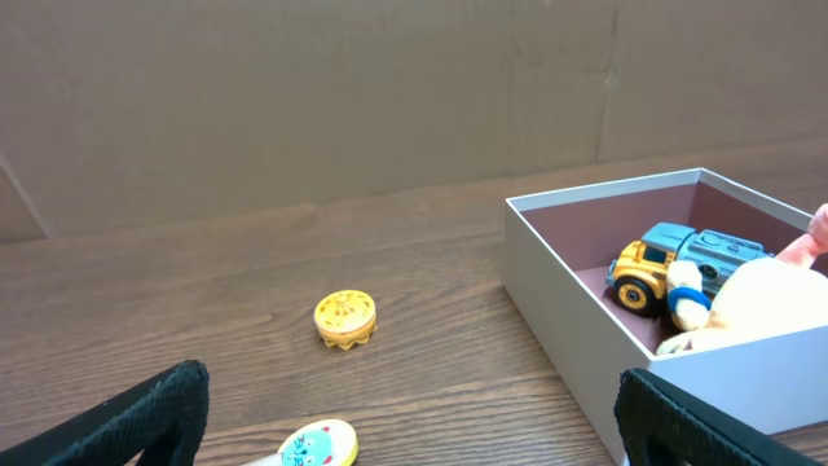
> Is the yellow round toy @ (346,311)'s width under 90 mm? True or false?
true
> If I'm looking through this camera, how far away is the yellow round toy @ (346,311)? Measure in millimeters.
That's 348 mm.
